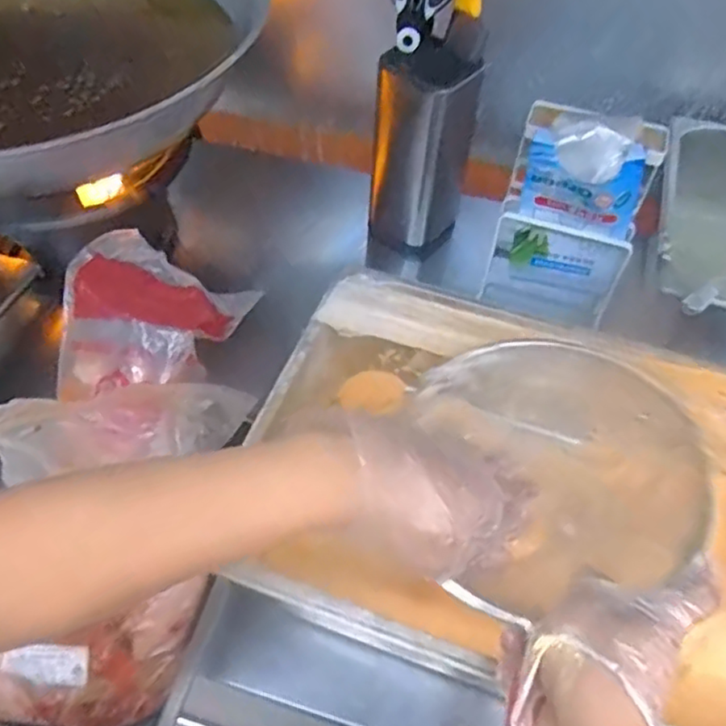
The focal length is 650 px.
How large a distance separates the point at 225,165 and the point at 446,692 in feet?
2.638

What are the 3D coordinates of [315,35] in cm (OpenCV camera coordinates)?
(-9.0, -61.7, 121.7)

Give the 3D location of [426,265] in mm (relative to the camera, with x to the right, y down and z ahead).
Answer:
(86, -133, 882)

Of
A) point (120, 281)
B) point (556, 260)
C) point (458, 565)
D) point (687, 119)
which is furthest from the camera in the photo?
point (687, 119)

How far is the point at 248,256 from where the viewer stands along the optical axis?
1125 mm

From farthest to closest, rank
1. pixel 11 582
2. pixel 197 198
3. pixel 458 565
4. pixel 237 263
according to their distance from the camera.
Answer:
pixel 237 263 > pixel 197 198 > pixel 458 565 > pixel 11 582

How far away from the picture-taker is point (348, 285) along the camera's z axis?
0.612 meters

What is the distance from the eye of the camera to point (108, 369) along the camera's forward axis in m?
0.571

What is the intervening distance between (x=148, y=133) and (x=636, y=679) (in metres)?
0.571

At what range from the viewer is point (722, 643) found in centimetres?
53.2

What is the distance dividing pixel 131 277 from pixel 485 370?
0.342 m

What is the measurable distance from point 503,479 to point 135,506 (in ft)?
0.886

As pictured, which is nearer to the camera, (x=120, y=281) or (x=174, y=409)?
(x=174, y=409)

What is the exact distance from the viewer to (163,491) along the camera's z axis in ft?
1.121

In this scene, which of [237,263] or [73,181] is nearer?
[73,181]

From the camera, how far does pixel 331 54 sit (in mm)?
1245

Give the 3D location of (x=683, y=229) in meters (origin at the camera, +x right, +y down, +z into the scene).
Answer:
(0.421, -0.175, 0.849)

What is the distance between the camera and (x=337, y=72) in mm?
1278

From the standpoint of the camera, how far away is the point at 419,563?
0.383 metres

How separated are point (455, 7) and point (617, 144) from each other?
23.6cm

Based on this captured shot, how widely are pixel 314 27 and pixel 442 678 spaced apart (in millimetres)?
1125

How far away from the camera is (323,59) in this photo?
1251 millimetres

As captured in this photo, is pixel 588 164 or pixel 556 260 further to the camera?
pixel 556 260
